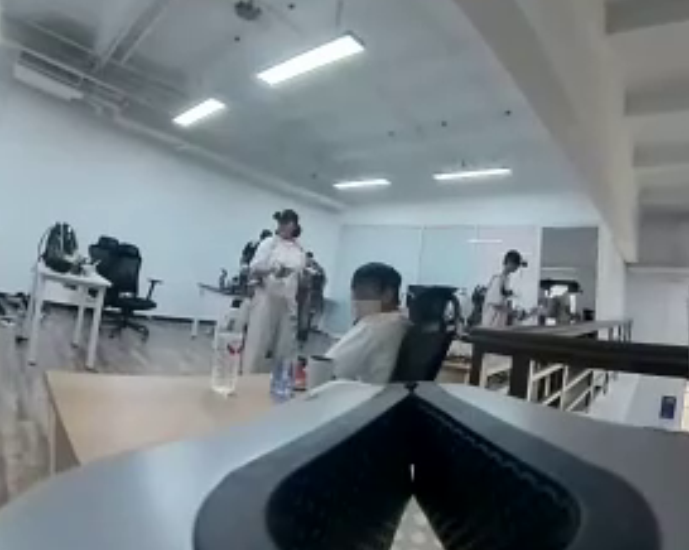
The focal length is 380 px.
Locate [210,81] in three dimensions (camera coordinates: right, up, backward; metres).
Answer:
(-1.987, 2.658, -4.943)

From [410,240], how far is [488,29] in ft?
15.851

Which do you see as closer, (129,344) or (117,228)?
(129,344)

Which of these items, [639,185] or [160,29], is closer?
[160,29]

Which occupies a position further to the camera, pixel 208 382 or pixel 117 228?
pixel 117 228

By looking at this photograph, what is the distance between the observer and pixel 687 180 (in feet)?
15.588

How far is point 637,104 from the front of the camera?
343.3 centimetres

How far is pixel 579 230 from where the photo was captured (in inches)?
188.37

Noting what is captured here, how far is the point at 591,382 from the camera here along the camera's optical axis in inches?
117.42

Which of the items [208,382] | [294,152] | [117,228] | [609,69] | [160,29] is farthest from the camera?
[294,152]

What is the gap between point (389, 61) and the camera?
151.48 inches

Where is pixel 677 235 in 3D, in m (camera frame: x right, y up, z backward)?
(5.784, 0.460, -5.169)

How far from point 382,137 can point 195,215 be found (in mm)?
3292

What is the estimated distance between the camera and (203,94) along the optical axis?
17.509 ft

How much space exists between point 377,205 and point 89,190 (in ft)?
14.426

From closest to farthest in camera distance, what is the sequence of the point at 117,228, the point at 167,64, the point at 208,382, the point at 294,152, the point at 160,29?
the point at 208,382
the point at 160,29
the point at 167,64
the point at 117,228
the point at 294,152

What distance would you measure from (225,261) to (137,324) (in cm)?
177.2

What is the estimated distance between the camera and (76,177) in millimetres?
4794

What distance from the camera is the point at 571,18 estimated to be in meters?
1.665

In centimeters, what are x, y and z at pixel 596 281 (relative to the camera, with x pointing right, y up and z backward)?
(342.0, -19.8, -457.1)

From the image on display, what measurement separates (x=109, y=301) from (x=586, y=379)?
5.422 metres

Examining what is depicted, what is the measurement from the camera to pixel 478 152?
585.6cm

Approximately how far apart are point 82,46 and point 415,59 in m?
4.078
